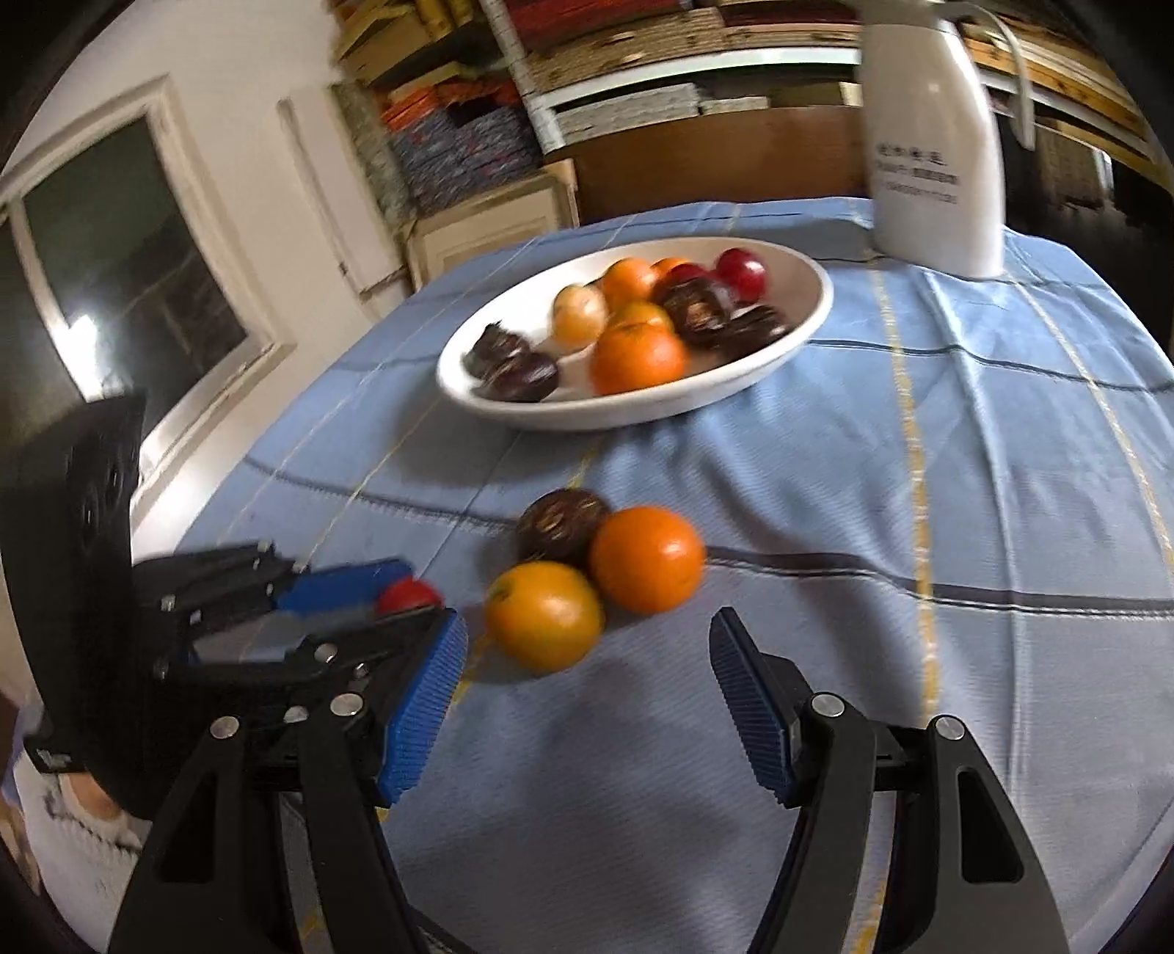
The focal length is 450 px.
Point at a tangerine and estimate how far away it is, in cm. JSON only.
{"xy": [646, 558], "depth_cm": 13.7}
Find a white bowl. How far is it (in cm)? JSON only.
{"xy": [797, 282], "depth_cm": 24.7}
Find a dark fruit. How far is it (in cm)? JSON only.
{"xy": [523, 379], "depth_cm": 24.2}
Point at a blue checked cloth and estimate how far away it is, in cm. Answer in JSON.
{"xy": [935, 511], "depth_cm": 14.1}
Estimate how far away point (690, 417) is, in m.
0.216
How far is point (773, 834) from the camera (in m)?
0.091
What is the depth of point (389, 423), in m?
0.331
